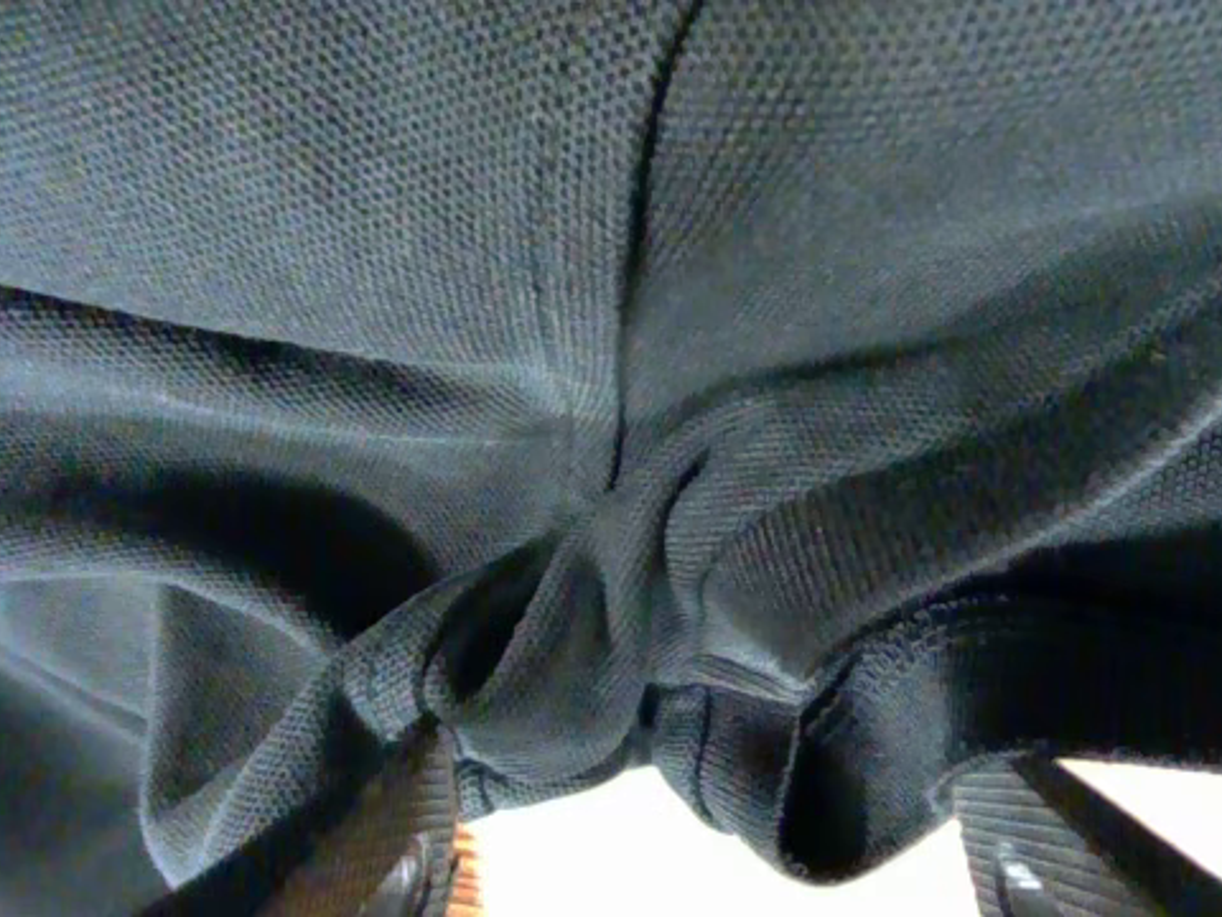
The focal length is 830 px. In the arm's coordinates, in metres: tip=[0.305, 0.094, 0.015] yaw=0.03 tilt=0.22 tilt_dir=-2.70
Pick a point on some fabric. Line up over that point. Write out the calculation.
Fabric: at (525, 345)
Going straight down, the gripper lands at: (745, 676)
Offset right in the image ≈ -0.023 m
Offset up in the image ≈ 0.046 m
Image right, in the arm's axes = (cos(yaw), sin(yaw)) = (cos(0.03), sin(0.03)) = (1.000, 0.030)
Image up, in the arm's axes = (-sin(yaw), cos(yaw)) = (-0.030, 1.000)
Move = offset right * image right + offset up * image up = -0.023 * (1.000, 0.030) + 0.046 * (-0.030, 1.000) = (-0.024, 0.045) m
Target = tip + move = (0.305, 0.094) + (-0.024, 0.045) = (0.281, 0.139) m
Length of the move = sqrt((-0.024)^2 + 0.045^2) = 0.051 m
Lined up before moving (within 0.02 m)? 0.051 >= 0.02, so no
